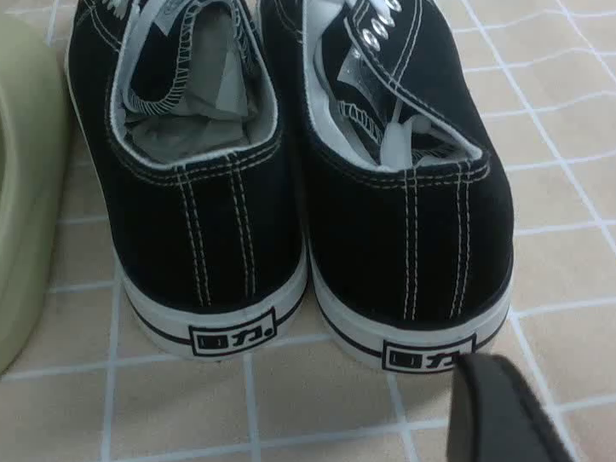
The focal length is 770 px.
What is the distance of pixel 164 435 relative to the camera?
262mm

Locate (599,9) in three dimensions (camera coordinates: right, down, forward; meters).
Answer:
(0.159, -0.121, 0.437)

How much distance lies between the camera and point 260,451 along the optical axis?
0.257 m

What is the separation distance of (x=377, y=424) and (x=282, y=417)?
0.105 ft

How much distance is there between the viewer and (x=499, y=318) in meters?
0.260

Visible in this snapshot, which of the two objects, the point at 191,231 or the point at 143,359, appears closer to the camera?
the point at 191,231

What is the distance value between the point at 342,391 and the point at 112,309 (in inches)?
3.84

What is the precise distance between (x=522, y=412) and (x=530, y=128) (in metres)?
0.289

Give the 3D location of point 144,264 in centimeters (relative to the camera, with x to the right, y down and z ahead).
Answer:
(-5.4, 1.1, 25.3)

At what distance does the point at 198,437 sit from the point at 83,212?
129 millimetres

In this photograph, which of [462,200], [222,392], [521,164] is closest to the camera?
[462,200]

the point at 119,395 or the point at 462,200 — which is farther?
the point at 119,395

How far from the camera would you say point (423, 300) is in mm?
244

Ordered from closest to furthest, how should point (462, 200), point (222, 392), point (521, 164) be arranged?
point (462, 200) < point (222, 392) < point (521, 164)

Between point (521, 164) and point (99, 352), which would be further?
point (521, 164)

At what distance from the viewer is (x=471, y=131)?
9.35 inches

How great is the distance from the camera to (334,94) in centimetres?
25.3

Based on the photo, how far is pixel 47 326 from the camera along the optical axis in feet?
0.975

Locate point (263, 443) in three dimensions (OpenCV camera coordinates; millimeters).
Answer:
(-15, 71, 259)

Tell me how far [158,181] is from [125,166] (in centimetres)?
1.4

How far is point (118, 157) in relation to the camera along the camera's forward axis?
239mm

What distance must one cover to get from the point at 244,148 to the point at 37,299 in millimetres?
125

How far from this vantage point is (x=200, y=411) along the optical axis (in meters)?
0.268
